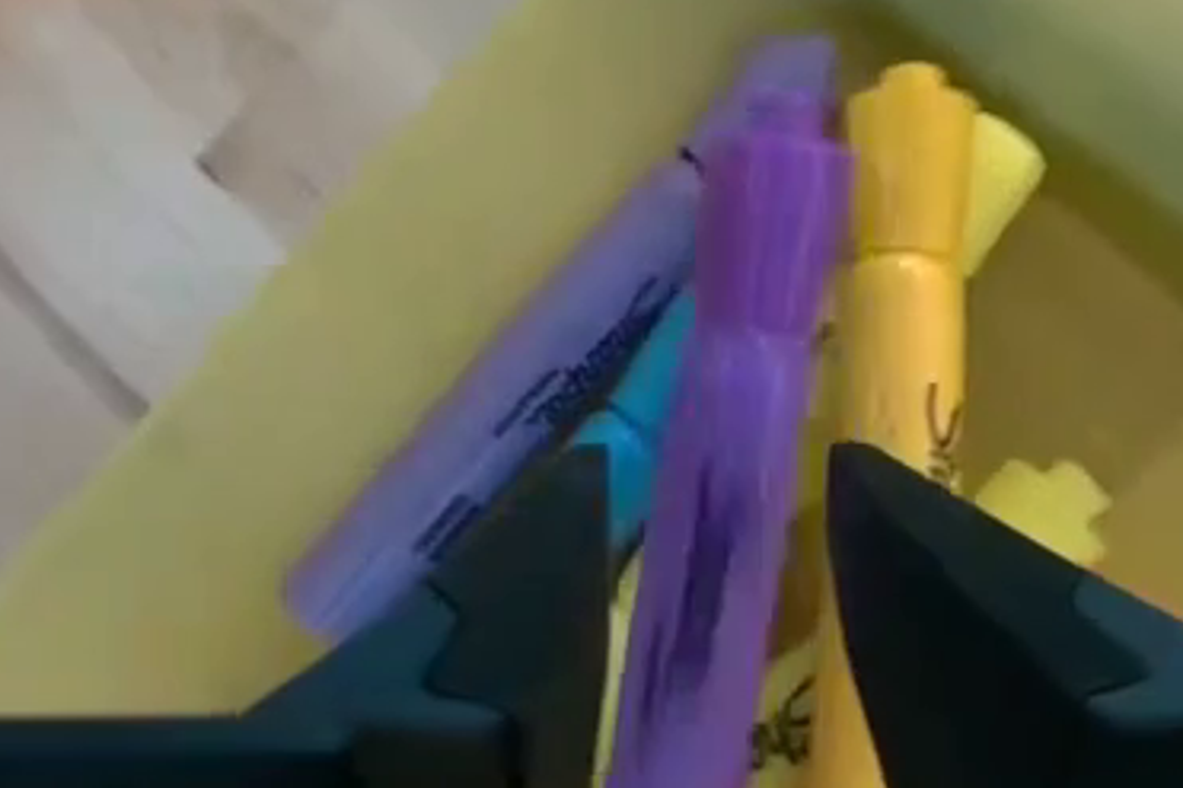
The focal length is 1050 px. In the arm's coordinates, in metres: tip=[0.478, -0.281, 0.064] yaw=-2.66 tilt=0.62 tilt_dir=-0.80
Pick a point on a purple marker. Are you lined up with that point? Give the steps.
Purple marker: at (722, 489)
Going straight down, the gripper lands at: (756, 507)
Error right in the picture ~ -0.004 m
Error up in the picture ~ 0.002 m
Picture right, in the arm's axes = (cos(yaw), sin(yaw)) = (cos(-2.66), sin(-2.66)) = (-0.886, -0.463)
Picture up, in the arm's axes = (-sin(yaw), cos(yaw)) = (0.463, -0.886)
Move = error right * picture right + error up * picture up = -0.004 * (-0.886, -0.463) + 0.002 * (0.463, -0.886) = (0.004, 0.000) m
Target = tip + move = (0.478, -0.281) + (0.004, 0.000) = (0.482, -0.281) m
Length of the move = sqrt(0.004**2 + 0.000**2) = 0.004 m
Lined up (within 0.02 m)? 0.004 < 0.02, so yes
